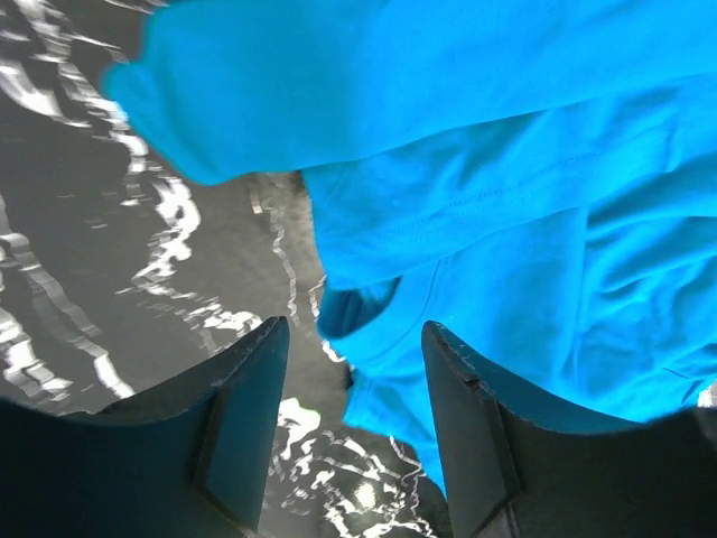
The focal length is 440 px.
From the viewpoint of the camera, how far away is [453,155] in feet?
0.616

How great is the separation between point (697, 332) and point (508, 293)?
103 millimetres

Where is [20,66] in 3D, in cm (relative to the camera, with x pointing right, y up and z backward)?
(-14.0, 8.5, -17.8)

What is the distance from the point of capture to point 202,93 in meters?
0.147

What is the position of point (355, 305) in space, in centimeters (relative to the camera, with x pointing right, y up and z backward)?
(-0.2, -1.5, -20.7)

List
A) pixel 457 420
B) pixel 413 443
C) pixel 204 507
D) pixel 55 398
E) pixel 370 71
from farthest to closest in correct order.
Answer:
pixel 55 398
pixel 413 443
pixel 370 71
pixel 457 420
pixel 204 507

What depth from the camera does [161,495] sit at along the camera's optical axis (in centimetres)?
5.8

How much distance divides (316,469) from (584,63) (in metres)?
0.284

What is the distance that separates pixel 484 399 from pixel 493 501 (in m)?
0.017

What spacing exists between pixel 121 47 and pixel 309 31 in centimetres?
8.6

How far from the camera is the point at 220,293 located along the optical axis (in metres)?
0.233

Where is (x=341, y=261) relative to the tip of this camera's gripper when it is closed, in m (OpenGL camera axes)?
(-0.006, 0.024, -0.036)

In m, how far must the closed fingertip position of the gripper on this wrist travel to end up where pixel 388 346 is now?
0.056

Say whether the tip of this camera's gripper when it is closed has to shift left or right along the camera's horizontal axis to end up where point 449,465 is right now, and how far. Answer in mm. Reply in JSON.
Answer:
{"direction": "right", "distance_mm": 23}

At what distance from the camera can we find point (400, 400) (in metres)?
0.235

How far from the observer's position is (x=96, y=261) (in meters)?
0.224

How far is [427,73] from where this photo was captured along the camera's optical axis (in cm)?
15.8

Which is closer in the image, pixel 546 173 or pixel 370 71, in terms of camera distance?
pixel 370 71

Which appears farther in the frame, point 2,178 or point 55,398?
point 55,398

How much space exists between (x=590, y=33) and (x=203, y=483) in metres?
0.181

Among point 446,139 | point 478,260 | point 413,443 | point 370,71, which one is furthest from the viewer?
point 413,443

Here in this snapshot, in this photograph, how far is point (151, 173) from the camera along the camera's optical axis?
200 mm

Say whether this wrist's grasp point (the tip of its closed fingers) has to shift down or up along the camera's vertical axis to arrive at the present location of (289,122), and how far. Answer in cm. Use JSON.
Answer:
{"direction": "up", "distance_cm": 7.4}

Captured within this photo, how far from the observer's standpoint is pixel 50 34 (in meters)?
0.172

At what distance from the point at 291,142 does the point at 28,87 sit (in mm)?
119

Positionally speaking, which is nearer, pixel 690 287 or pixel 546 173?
pixel 546 173

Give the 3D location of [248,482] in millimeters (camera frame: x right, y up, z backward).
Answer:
(-25, -46, -96)
